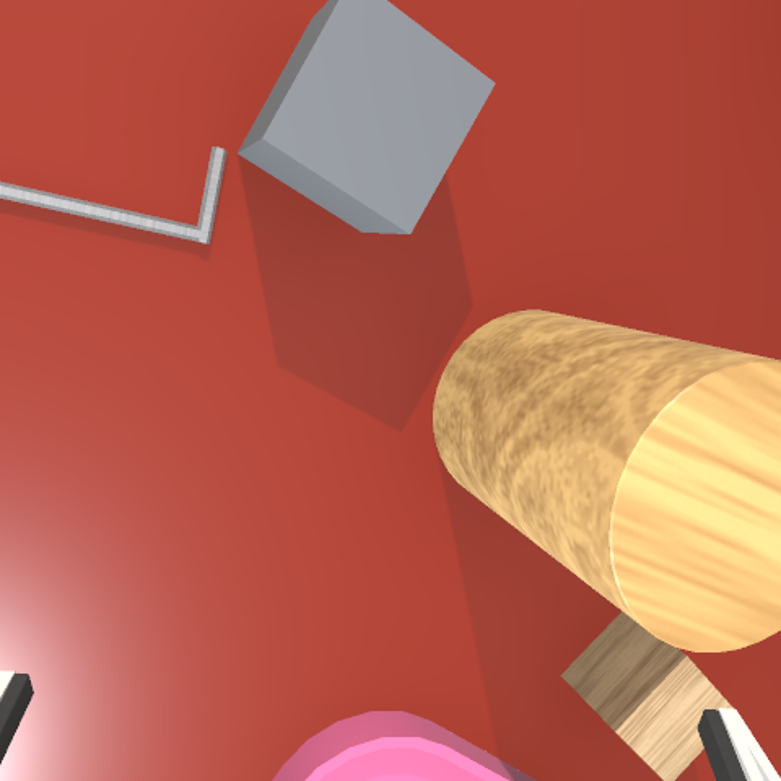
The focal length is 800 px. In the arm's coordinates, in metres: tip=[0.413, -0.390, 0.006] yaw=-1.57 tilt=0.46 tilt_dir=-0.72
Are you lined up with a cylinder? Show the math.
Cylinder: pixel (658, 469)
Spot straight below the gripper: (257, 489)
Error right in the picture ~ 0.058 m
Error up in the picture ~ 0.029 m
Picture right, in the arm's axes = (cos(yaw), sin(yaw)) = (cos(-1.57), sin(-1.57)) = (0.001, -1.000)
Picture up, in the arm's axes = (-sin(yaw), cos(yaw)) = (1.000, 0.001)
Move = error right * picture right + error up * picture up = 0.058 * (0.001, -1.000) + 0.029 * (1.000, 0.001) = (0.029, -0.058) m
Goal = tip + move = (0.413, -0.390) + (0.029, -0.058) = (0.442, -0.448) m
Distance to move = sqrt(0.029**2 + (-0.058)**2) = 0.065 m
Lined up (within 0.02 m)? 0.065 >= 0.02, so no
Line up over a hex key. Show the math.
Hex key: pixel (98, 209)
Spot straight below the gripper: (257, 489)
Error right in the picture ~ -0.040 m
Error up in the picture ~ 0.072 m
Picture right, in the arm's axes = (cos(yaw), sin(yaw)) = (cos(-1.57), sin(-1.57)) = (0.001, -1.000)
Picture up, in the arm's axes = (-sin(yaw), cos(yaw)) = (1.000, 0.001)
Move = error right * picture right + error up * picture up = -0.040 * (0.001, -1.000) + 0.072 * (1.000, 0.001) = (0.072, 0.040) m
Goal = tip + move = (0.413, -0.390) + (0.072, 0.040) = (0.485, -0.350) m
Distance to move = sqrt(0.072**2 + 0.040**2) = 0.082 m
Lined up before the move (within 0.02 m)? 0.082 >= 0.02, so no
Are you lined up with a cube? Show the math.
Cube: pixel (366, 116)
Spot straight below the gripper: (257, 489)
Error right in the picture ~ 0.015 m
Error up in the picture ~ 0.093 m
Picture right, in the arm's axes = (cos(yaw), sin(yaw)) = (cos(-1.57), sin(-1.57)) = (0.001, -1.000)
Picture up, in the arm's axes = (-sin(yaw), cos(yaw)) = (1.000, 0.001)
Move = error right * picture right + error up * picture up = 0.015 * (0.001, -1.000) + 0.093 * (1.000, 0.001) = (0.093, -0.015) m
Goal = tip + move = (0.413, -0.390) + (0.093, -0.015) = (0.506, -0.405) m
Distance to move = sqrt(0.093**2 + (-0.015)**2) = 0.094 m
Lined up (within 0.02 m)? 0.094 >= 0.02, so no
